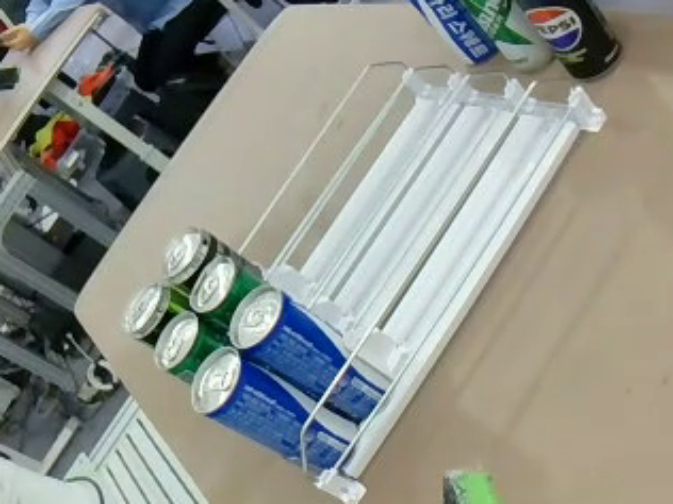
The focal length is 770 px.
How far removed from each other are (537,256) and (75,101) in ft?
7.52

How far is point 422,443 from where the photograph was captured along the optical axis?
1.868ft

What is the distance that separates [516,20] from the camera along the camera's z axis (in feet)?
2.17

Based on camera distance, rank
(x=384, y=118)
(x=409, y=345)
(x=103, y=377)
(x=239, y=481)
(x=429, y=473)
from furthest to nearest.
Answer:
(x=103, y=377) → (x=384, y=118) → (x=239, y=481) → (x=409, y=345) → (x=429, y=473)

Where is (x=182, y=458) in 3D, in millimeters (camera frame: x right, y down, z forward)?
(-156, 209, 755)

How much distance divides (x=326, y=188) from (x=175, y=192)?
0.34 metres

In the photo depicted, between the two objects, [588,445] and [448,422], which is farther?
[448,422]

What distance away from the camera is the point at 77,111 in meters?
2.59

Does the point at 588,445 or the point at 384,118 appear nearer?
the point at 588,445

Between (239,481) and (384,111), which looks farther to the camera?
(384,111)

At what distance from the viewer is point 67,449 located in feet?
9.16

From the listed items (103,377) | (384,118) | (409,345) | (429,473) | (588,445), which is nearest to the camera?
(588,445)

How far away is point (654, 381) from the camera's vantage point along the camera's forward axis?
46.6 cm

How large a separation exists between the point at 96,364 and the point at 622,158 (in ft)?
8.19

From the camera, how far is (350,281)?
717mm

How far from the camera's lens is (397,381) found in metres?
0.60

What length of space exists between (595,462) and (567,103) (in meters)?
0.30

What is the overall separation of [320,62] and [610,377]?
2.152ft

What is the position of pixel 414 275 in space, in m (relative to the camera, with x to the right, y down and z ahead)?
(0.067, 0.020, 0.667)

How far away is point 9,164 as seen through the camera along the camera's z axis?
2465 millimetres

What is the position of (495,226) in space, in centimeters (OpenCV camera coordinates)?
(13.1, -2.2, 63.1)

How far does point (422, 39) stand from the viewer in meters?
0.87

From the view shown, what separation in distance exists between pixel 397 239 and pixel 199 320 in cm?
20.3
